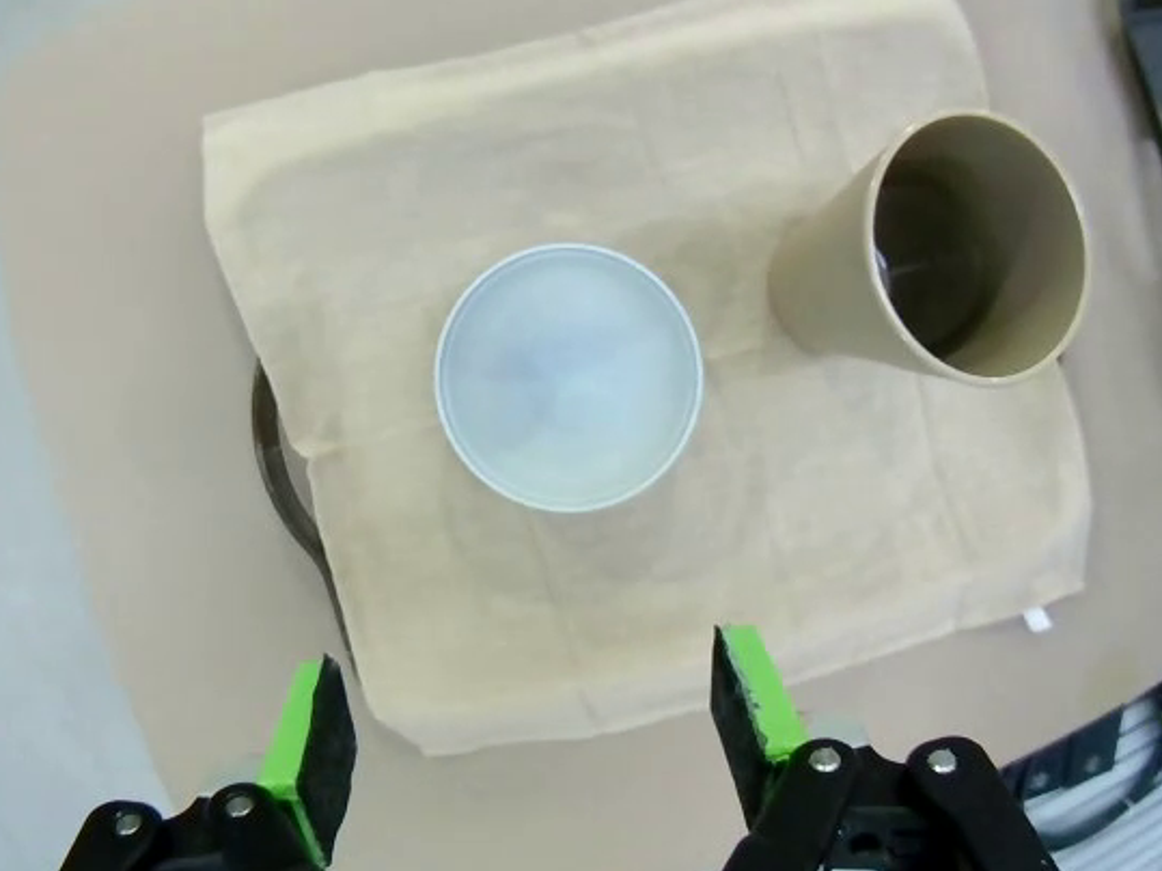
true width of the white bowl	12 centimetres
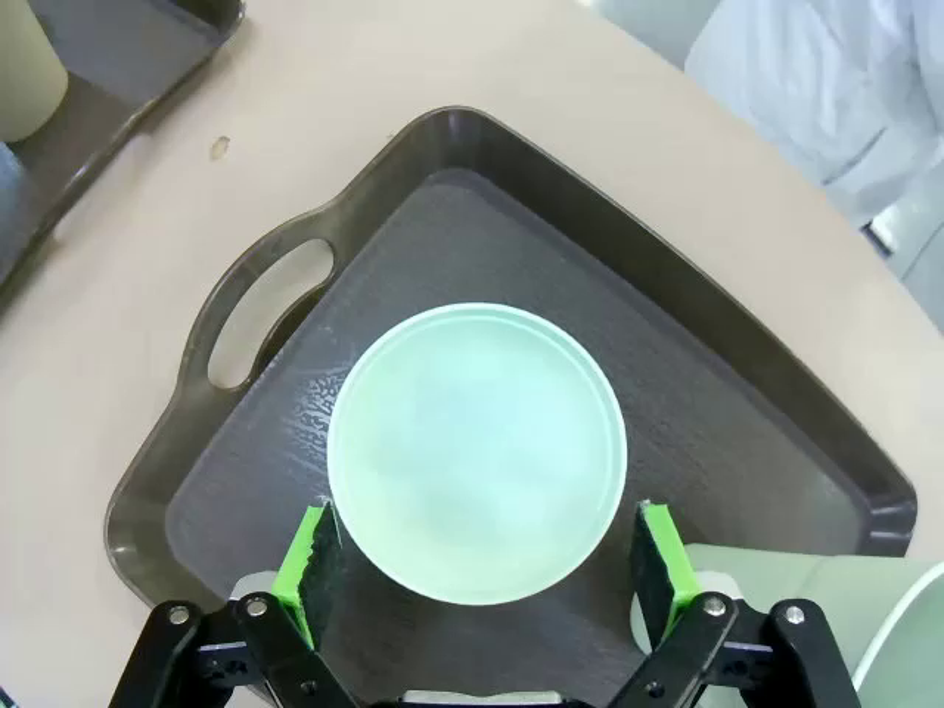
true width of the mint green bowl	11 centimetres
